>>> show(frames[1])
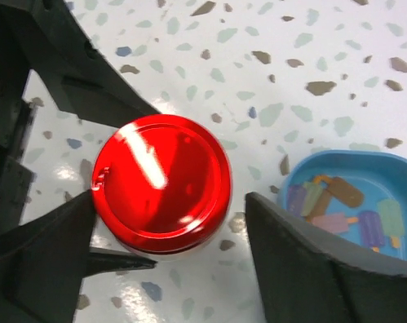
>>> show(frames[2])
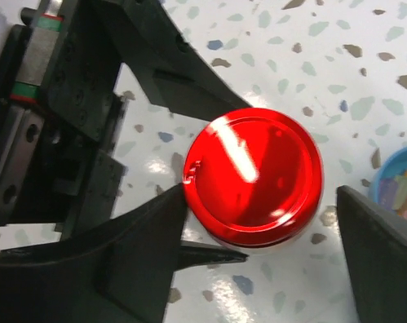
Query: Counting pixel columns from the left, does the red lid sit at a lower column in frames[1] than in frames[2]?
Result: Yes.
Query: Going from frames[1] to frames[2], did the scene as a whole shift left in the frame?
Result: No.
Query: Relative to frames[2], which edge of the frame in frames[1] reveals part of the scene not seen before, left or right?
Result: Right.
